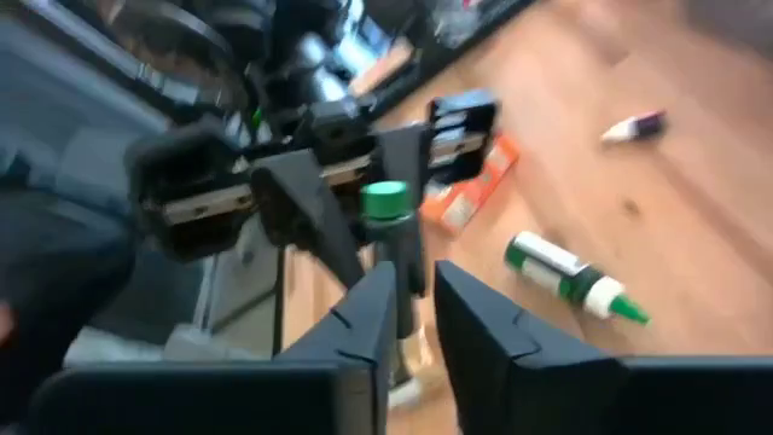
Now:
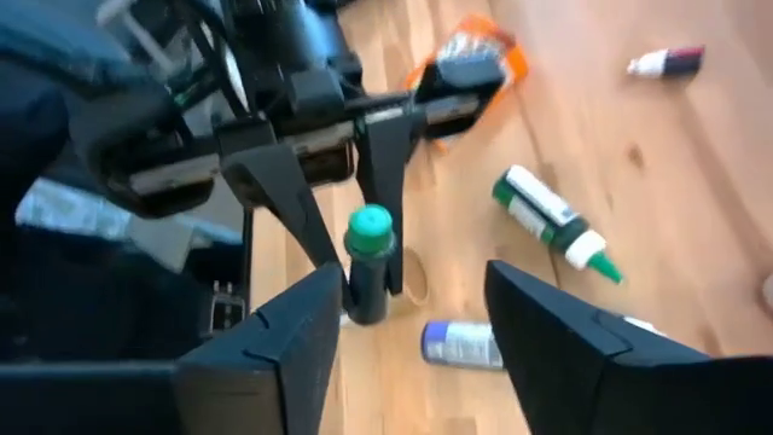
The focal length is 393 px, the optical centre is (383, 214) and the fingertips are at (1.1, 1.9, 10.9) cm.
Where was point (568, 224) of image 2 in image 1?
[580, 272]
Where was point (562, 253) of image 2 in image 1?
[581, 303]
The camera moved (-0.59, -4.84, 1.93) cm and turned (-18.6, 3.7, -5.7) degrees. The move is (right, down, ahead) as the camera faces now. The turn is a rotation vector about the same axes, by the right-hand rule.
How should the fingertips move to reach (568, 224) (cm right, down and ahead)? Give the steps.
Match in image 1: (580, 272)
Lens distortion: small
Corrected for the turn = (580, 272) rotated by (18.6, -3.7, 5.7) degrees = (548, 161)
Disparity in y = 161 - 224 = -63 px
Pixels from centre = 161 - 214 = -53 px
Depth = (focal length * move down - pixels from centre * move ahead) / disparity = (393 * (-4.84) - (-53) * 1.93) / (-63) = (-1902.12 - (-102.29)) / (-63) = -1799.83 / (-63) = 28.6 cm
Right of the camera = (x - centre x) * depth / focal length = (568 - 383) * 28.6 / 393 = 13.5 cm
Down from the camera = (y - centre y) * depth / focal length = (224 - 214) * 28.6 / 393 = 0.7 cm
Offset = (right, down, depth) - fingertips = (13.5, 0.7, 28.6) - (1.1, 1.9, 10.9) = (12.4, -1.2, 17.7) cm
If I closed now, would that point be between the fingertips? no
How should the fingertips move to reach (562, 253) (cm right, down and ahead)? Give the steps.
Match in image 1: (581, 303)
Lens distortion: small
Corrected for the turn = (581, 303) rotated by (18.6, -3.7, 5.7) degrees = (542, 190)
Disparity in y = 190 - 253 = -63 px
Pixels from centre = 190 - 214 = -24 px
Depth = (focal length * move down - pixels from centre * move ahead) / disparity = (393 * (-4.84) - (-24) * 1.93) / (-63) = (-1902.12 - (-46.32)) / (-63) = -1855.8 / (-63) = 29.5 cm
Right of the camera = (x - centre x) * depth / focal length = (562 - 383) * 29.5 / 393 = 13.4 cm
Down from the camera = (y - centre y) * depth / focal length = (253 - 214) * 29.5 / 393 = 2.9 cm
Offset = (right, down, depth) - fingertips = (13.4, 2.9, 29.5) - (1.1, 1.9, 10.9) = (12.3, 1.0, 18.6) cm
If I closed now, would that point be between the fingertips? no
